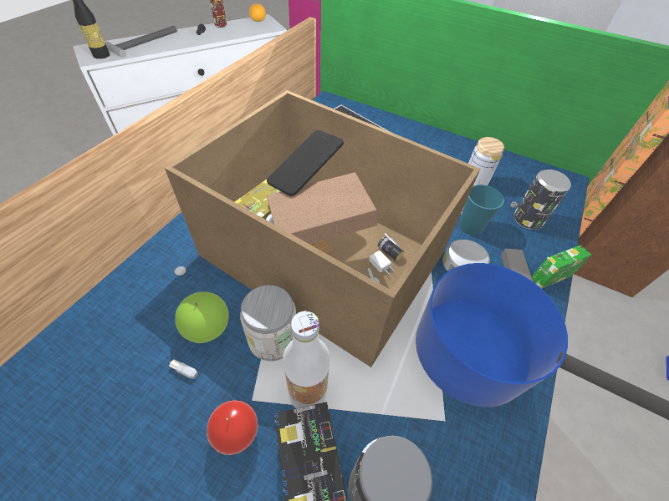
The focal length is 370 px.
Judging from the image, how far is the can seen at (464, 254) from the jar seen at (486, 159)?
About 0.24 m, straight-line.

What is the direct line distance between the cup seen at (477, 214) and the bottle seen at (306, 362)?
About 0.49 m apart.

What's the spatial distance between pixel (585, 207) and pixel (325, 226)?
Just about 1.66 m.

please estimate depth for the cup seen at (477, 214)
It's roughly 0.75 m from the lens.

Find the distance between pixel (230, 416) and the camera.
Somewhere near 0.49 m.

How far is the bottle seen at (306, 362) from where the picture was taken?
Looks like 0.44 m.

